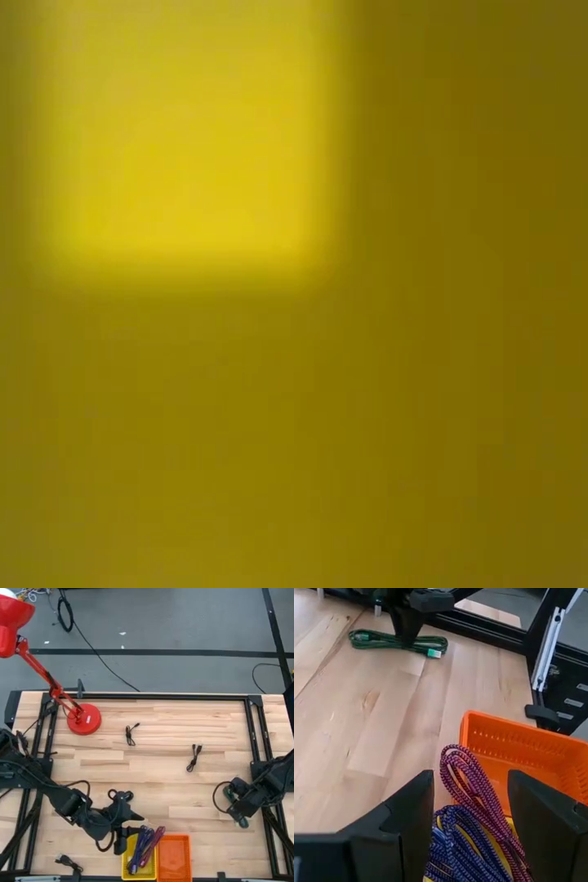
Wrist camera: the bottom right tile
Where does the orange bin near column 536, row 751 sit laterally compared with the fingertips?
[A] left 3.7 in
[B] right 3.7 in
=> [B] right 3.7 in
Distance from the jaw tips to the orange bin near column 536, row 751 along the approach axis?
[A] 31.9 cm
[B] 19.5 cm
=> [B] 19.5 cm
